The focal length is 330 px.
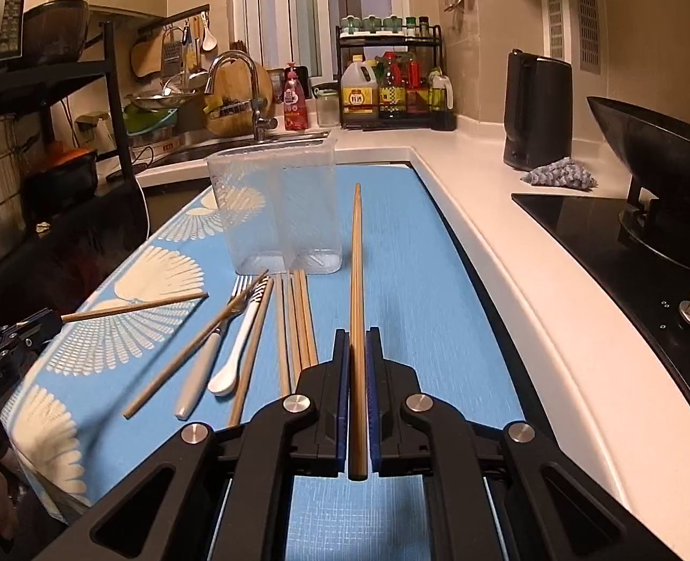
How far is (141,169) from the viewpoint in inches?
35.41

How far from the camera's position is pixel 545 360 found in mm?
196

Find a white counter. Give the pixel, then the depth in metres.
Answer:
(491, 241), 0.327 metres

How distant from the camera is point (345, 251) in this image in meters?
0.44

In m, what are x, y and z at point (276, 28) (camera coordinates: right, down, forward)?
(-0.318, -1.108, 1.132)

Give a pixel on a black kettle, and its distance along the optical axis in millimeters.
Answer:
(536, 112), 488 millimeters

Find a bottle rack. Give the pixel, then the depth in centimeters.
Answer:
(390,85), 103.5 centimeters

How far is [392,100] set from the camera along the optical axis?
3.467 feet

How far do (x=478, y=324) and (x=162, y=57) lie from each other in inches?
63.22

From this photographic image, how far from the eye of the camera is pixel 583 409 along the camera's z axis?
148 millimetres

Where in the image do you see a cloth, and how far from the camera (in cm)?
(562,176), 48.2 cm

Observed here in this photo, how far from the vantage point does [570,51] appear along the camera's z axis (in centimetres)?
55.5

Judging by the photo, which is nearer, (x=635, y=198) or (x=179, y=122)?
(x=635, y=198)

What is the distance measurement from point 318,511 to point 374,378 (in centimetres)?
14.1

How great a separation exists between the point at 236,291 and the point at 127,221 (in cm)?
76.9

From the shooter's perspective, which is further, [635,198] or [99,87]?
[99,87]

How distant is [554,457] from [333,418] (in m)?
0.06

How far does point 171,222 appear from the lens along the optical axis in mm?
539

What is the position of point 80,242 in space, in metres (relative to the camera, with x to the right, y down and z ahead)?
(-0.764, -0.094, 0.720)

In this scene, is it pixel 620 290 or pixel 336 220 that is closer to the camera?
pixel 620 290

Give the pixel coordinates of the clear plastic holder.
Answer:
(280, 208)

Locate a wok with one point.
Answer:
(679, 165)

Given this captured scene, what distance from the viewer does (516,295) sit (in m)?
0.25
